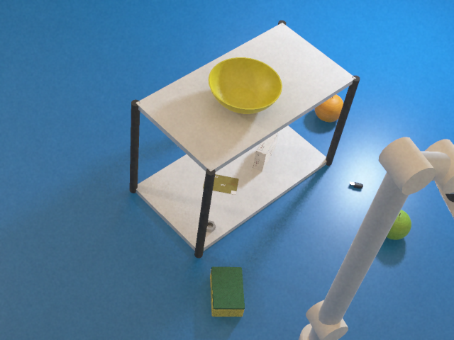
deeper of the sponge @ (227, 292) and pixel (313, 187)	pixel (313, 187)
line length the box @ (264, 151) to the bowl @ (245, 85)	0.8 feet
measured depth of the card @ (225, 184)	6.5 feet
